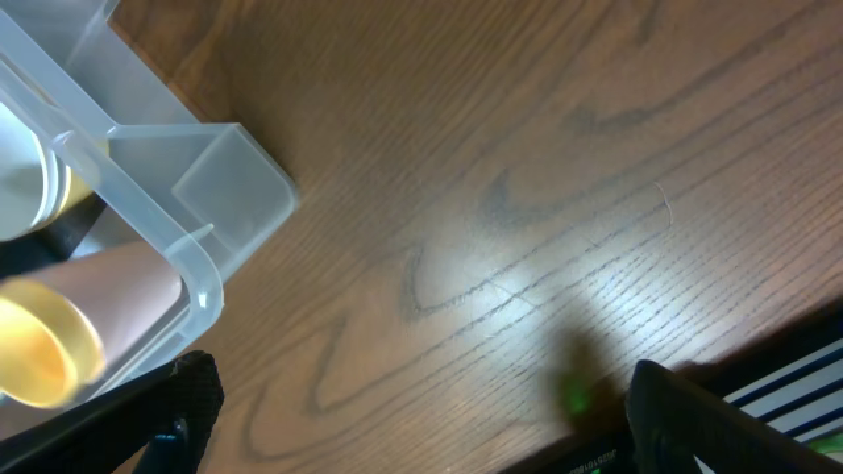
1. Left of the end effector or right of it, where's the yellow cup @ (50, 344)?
For the yellow cup @ (50, 344), it's left.
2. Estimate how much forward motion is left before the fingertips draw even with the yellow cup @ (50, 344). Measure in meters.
Approx. 0.106 m.
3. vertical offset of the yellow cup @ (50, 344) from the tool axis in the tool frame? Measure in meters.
Move 0.074 m down.
